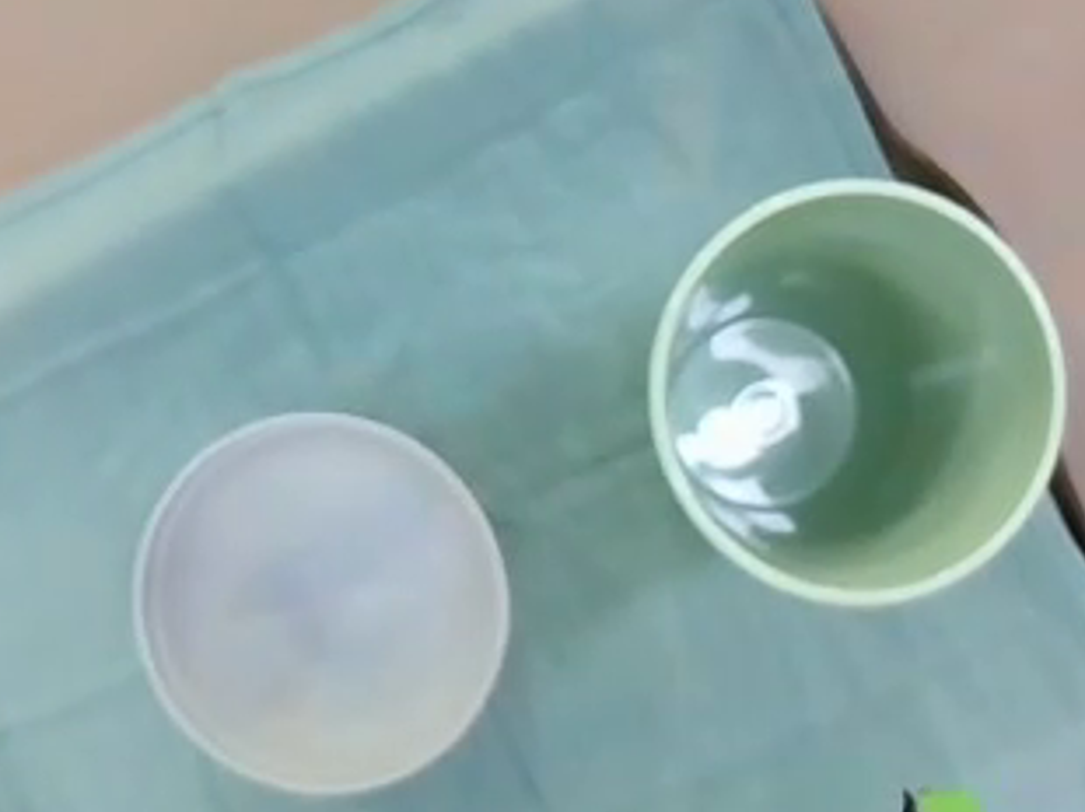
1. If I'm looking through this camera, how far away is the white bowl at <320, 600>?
39.4 cm
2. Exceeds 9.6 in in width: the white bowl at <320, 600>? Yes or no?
no
